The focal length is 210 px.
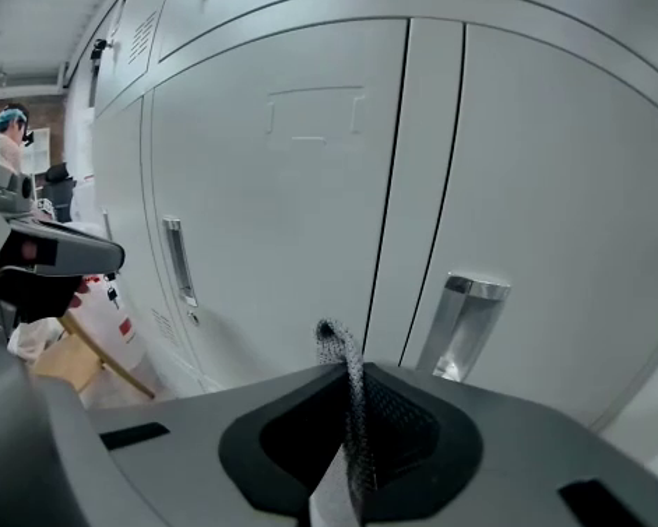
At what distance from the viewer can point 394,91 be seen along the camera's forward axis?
0.309 ft

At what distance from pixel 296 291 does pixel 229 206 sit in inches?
3.54

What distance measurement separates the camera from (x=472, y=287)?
116 mm

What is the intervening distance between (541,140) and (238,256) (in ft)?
0.770

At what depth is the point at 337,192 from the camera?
13.0 cm

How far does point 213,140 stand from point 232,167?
0.108 ft

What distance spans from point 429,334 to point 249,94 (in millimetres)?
221

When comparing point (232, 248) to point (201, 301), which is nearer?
point (232, 248)

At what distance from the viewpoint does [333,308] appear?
0.538 ft

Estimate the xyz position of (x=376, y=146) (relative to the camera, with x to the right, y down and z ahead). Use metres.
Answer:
(0.026, -0.068, 0.110)

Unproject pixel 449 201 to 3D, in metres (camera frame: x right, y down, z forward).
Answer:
(0.068, -0.035, 0.105)

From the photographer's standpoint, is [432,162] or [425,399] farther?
[432,162]

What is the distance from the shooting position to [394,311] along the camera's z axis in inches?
5.69

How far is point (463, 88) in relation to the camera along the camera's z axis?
0.079m

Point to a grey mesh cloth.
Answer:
(355, 400)

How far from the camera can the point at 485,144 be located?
86 millimetres

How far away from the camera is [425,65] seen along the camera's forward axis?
3.21 inches

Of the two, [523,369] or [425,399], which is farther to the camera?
[523,369]
